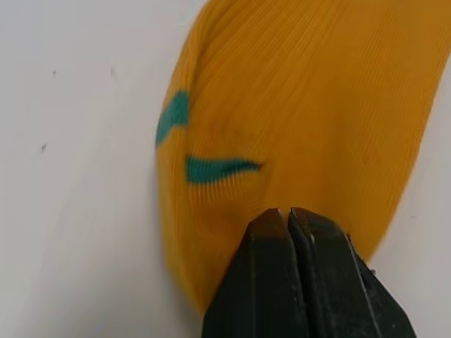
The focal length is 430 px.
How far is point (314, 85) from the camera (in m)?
0.118
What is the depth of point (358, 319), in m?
0.060
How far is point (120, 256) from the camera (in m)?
0.101
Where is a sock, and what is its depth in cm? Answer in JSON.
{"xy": [306, 74], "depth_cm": 12.0}
